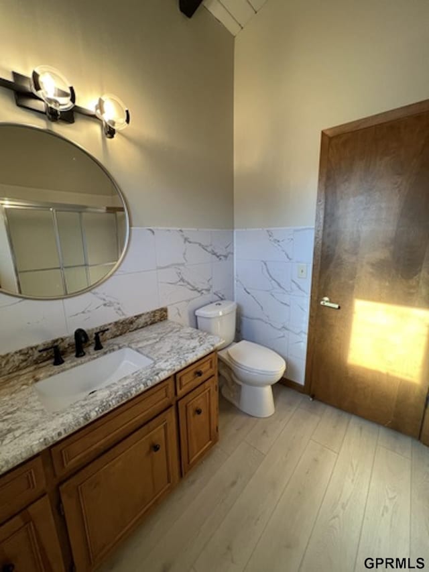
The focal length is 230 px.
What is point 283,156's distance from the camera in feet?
5.99

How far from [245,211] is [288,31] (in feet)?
4.11

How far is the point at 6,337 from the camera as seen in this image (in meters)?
1.06

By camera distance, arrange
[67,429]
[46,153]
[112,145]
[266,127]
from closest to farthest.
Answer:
[67,429] → [46,153] → [112,145] → [266,127]

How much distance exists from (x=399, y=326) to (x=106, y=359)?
5.93 feet

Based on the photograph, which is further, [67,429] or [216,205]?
[216,205]

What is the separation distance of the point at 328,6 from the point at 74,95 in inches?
66.3

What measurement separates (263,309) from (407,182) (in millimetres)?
1352

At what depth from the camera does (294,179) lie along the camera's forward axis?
179 cm

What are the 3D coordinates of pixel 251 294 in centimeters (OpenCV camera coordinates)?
(35, 8, 225)

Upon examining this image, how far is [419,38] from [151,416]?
7.78 feet

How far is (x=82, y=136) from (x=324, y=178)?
4.97ft

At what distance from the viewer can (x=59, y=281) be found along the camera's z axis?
119 cm

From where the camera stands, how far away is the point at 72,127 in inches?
45.5

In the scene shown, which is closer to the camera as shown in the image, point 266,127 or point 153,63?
point 153,63

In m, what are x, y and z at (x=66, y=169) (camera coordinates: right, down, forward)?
(-0.75, -0.59, 1.18)

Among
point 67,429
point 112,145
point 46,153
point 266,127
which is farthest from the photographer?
point 266,127

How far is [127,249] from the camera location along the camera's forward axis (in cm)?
145

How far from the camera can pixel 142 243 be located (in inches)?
59.7

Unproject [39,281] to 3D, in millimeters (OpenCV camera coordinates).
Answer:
(-853, -23, 1135)

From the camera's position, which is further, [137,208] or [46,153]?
[137,208]

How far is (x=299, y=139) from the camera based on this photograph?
173 cm

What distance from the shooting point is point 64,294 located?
1205mm
